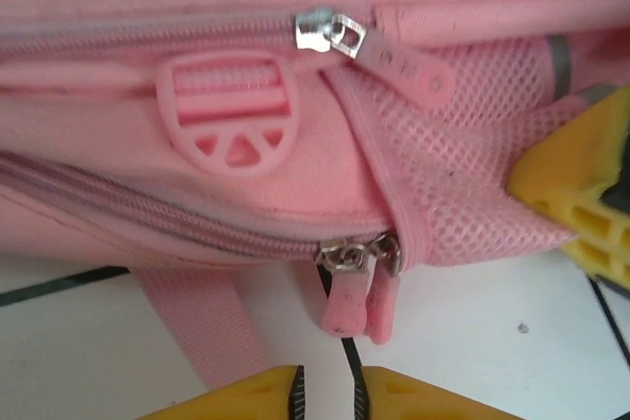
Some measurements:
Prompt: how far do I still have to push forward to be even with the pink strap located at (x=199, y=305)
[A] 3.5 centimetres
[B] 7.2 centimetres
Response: A

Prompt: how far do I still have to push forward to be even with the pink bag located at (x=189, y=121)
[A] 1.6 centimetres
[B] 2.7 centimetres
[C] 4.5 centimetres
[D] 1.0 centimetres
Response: B

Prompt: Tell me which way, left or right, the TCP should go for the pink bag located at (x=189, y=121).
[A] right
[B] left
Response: B

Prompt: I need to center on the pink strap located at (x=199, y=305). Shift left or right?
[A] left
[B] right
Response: A

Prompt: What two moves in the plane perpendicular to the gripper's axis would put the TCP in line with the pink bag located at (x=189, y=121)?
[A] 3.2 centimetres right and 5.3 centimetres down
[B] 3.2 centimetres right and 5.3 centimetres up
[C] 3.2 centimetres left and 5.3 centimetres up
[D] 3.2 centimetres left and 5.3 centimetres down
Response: C

